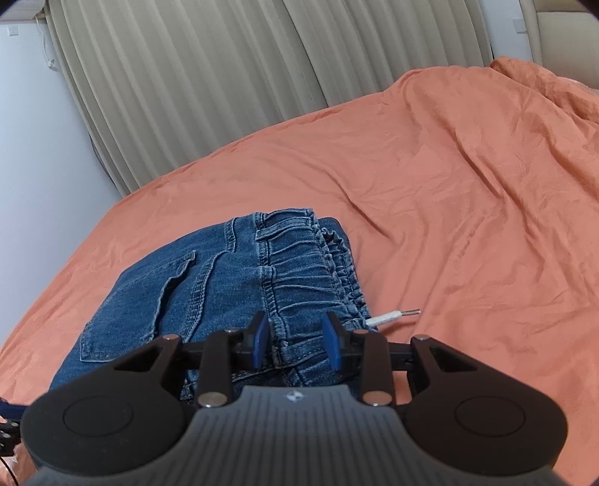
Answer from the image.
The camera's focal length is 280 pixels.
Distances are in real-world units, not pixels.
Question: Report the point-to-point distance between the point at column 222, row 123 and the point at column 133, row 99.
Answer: The Euclidean distance from the point at column 222, row 123 to the point at column 133, row 99 measures 0.63 metres.

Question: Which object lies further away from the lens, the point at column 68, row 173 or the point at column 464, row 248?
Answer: Comparing how far the point at column 68, row 173 and the point at column 464, row 248 are from the camera, the farther is the point at column 68, row 173.

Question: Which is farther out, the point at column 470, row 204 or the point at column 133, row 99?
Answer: Looking at the point at column 470, row 204 and the point at column 133, row 99, the one further back is the point at column 133, row 99.

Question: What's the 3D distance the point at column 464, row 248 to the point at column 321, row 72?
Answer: The distance separating the point at column 464, row 248 and the point at column 321, row 72 is roughly 1.35 metres.

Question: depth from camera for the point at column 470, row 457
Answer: The point at column 470, row 457 appears at a camera distance of 0.04 metres.

